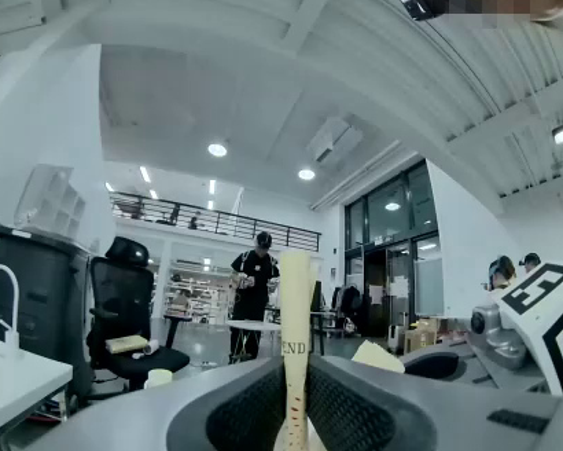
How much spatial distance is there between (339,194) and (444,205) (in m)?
3.150

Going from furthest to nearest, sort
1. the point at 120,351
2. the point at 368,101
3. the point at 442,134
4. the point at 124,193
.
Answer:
1. the point at 124,193
2. the point at 442,134
3. the point at 368,101
4. the point at 120,351

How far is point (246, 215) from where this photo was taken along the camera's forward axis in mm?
6376

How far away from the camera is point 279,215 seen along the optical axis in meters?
6.670

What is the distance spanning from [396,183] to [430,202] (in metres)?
1.155

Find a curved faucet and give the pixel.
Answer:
(15, 305)

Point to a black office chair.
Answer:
(124, 318)

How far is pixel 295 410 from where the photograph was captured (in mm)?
83

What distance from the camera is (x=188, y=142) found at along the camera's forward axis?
5.329 meters

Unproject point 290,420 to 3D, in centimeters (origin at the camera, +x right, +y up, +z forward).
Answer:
(0.4, -10.3, 8.1)

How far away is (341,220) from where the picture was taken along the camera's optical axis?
234.34 inches

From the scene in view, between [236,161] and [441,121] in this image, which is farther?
[236,161]

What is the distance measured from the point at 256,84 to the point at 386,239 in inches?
173.05

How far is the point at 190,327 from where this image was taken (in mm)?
3882

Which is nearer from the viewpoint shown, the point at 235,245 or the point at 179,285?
the point at 179,285

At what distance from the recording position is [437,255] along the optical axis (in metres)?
3.278

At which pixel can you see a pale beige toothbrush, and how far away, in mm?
(297, 304), 96 mm

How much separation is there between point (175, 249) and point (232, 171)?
2.842 metres

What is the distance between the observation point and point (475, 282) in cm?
223.7

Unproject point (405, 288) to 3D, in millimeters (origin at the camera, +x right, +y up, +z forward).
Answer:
(2540, -1215, 3685)
